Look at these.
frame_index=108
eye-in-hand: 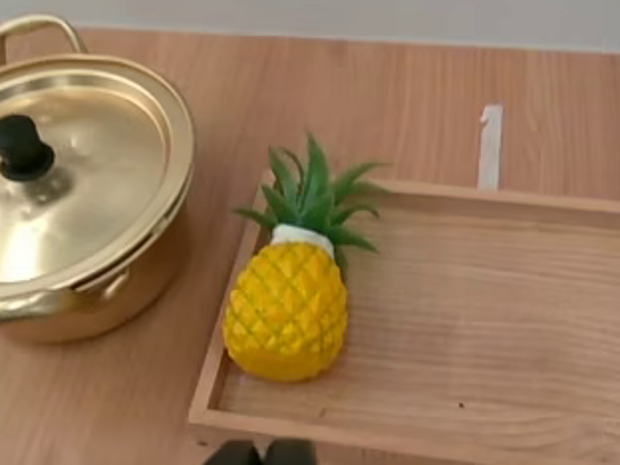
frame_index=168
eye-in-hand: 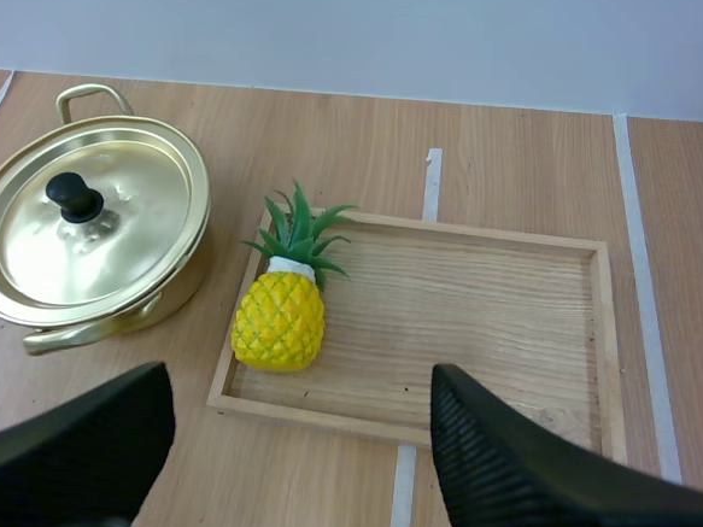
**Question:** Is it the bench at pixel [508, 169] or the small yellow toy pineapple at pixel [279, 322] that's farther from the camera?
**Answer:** The bench

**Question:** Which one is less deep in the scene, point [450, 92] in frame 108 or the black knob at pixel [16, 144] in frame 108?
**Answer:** The black knob at pixel [16, 144] in frame 108

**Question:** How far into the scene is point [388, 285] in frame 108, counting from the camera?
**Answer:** Approximately 416 mm

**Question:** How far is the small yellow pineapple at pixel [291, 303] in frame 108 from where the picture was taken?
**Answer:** Approximately 348 mm

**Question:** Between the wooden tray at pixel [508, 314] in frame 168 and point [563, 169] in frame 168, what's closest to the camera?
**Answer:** The wooden tray at pixel [508, 314] in frame 168

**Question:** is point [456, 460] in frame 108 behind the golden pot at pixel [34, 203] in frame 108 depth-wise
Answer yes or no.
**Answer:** No

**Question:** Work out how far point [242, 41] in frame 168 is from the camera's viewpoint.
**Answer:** Approximately 418 mm

